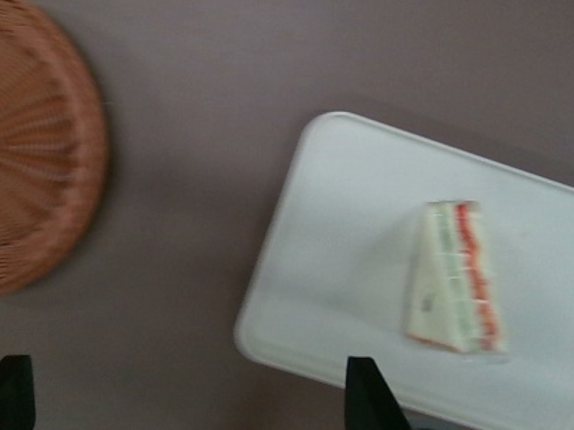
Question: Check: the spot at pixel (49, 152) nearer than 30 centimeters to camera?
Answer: nope

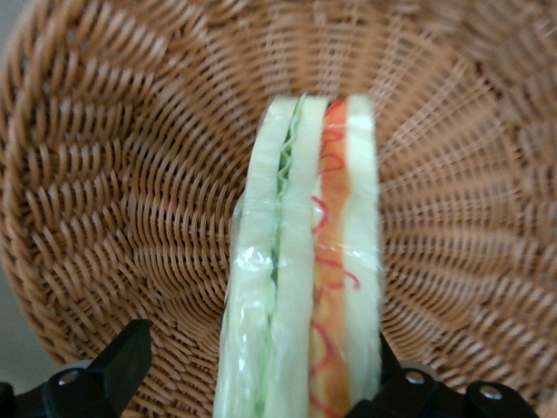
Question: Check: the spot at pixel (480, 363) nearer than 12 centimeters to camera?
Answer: nope

